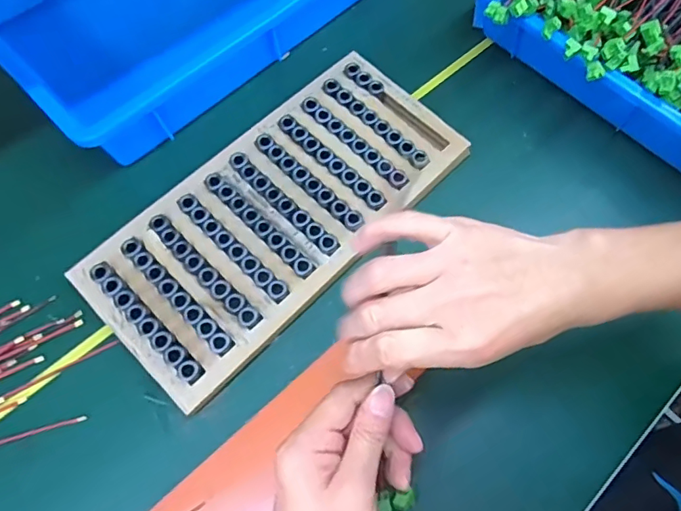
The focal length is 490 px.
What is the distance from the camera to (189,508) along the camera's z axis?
42.6 centimetres

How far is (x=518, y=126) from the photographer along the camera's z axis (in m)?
0.504

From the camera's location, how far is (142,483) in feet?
1.425

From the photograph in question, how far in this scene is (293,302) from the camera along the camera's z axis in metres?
0.451

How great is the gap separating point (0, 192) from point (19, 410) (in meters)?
0.298

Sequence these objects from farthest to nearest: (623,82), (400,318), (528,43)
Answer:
(528,43)
(623,82)
(400,318)

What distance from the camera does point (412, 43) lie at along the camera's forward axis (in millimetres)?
583

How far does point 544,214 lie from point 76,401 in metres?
0.477

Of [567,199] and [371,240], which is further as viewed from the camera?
[567,199]

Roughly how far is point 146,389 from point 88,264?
4.84 inches

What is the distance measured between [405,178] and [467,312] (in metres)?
0.237

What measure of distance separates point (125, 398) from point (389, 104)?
366 millimetres

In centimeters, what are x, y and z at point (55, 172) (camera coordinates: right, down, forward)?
(-33.1, -10.1, 63.9)

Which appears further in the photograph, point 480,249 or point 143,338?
point 143,338

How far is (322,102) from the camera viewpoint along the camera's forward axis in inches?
19.95

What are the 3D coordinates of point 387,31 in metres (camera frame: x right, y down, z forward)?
(0.060, -0.275, 0.587)

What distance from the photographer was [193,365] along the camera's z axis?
0.431 m

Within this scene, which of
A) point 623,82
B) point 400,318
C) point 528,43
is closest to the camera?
point 400,318

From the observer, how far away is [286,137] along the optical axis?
1.638 ft

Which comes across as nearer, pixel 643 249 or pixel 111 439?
pixel 643 249

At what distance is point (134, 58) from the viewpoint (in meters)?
0.553

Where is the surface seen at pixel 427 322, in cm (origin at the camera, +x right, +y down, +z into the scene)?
(4.9, 3.6, 26.8)

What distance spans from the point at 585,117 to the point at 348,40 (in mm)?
300
